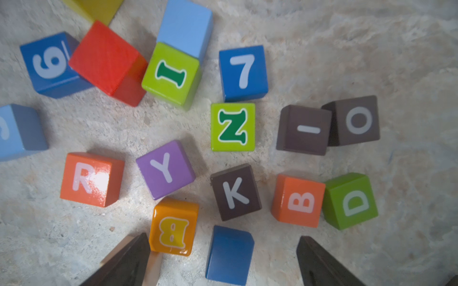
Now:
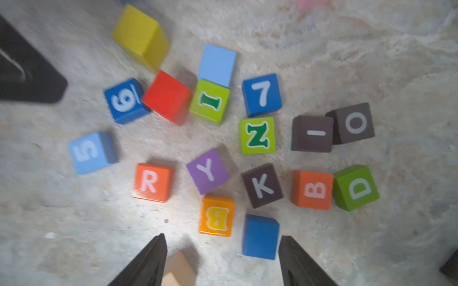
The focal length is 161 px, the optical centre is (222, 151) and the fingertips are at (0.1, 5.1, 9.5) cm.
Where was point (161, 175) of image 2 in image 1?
[101, 170]
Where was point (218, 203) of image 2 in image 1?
[176, 212]
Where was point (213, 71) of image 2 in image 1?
[178, 33]
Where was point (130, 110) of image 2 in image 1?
[58, 77]
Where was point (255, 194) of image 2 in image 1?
[225, 203]
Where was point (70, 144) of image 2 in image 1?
out of view
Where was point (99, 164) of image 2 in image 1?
[14, 150]
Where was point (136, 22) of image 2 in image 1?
out of view
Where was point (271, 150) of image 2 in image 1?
[249, 146]
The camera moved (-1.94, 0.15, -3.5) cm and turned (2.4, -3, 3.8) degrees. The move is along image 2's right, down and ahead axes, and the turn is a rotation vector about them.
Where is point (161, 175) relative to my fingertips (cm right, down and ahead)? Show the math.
In image 1: (101, 170)
Lens distortion: small
Corrected for the turn = (101, 170) rotated by (-2.4, 3, -3.8) degrees = (115, 184)
Disparity in x = 115 - 161 = -46 px
Pixels from centre = 115 - 222 = -107 px
Depth = (focal length * move right - pixels from centre * move ahead) / disparity = (161 * (-1.94) - (-107) * (-3.5)) / (-46) = (-312.34 - 374.5) / (-46) = -686.84 / (-46) = 14.9 cm
Right of the camera: about -5.6 cm
Down from the camera: about 2.0 cm
From the fingertips = (right, down, depth) - fingertips = (-5.6, 2.0, 14.9) - (0.1, 5.1, 9.5) = (-5.7, -3.1, 5.4) cm
Is that point where the fingertips would close? no
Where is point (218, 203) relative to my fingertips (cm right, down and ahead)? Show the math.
In image 1: (176, 212)
Lens distortion: small
Corrected for the turn = (176, 212) rotated by (-2.4, 3, -3.8) degrees = (189, 222)
Disparity in x = 189 - 218 = -29 px
Pixels from centre = 189 - 222 = -33 px
Depth = (focal length * move right - pixels from centre * move ahead) / disparity = (161 * (-1.94) - (-33) * (-3.5)) / (-29) = (-312.34 - 115.5) / (-29) = -427.84 / (-29) = 14.8 cm
Right of the camera: about -0.3 cm
Down from the camera: about 4.4 cm
From the fingertips = (right, down, depth) - fingertips = (-0.3, 4.4, 14.8) - (0.1, 5.1, 9.5) = (-0.4, -0.7, 5.3) cm
Is that point where the fingertips would close? no
